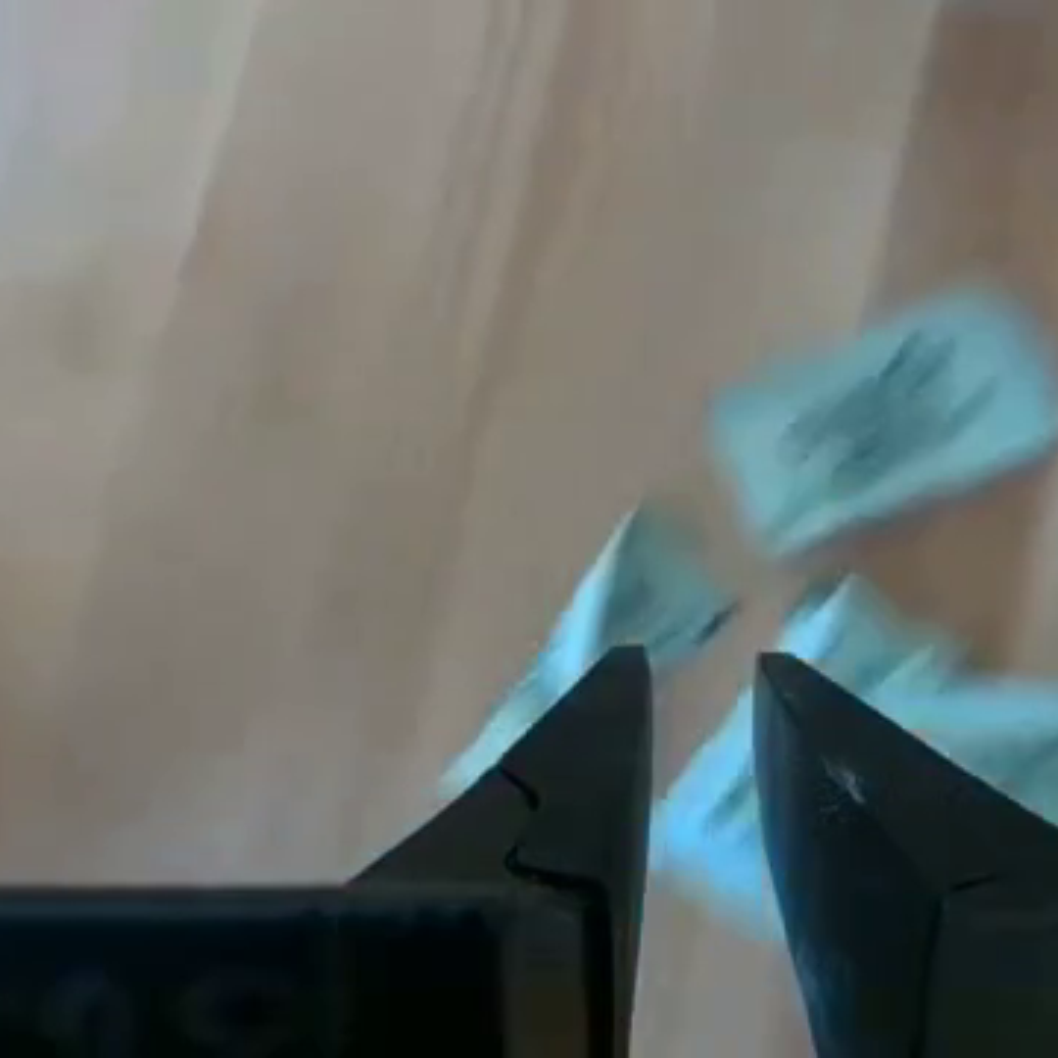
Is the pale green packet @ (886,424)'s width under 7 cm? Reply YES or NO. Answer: YES
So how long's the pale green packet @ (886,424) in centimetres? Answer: 6.8
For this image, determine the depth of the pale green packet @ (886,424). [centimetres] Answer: 18.5
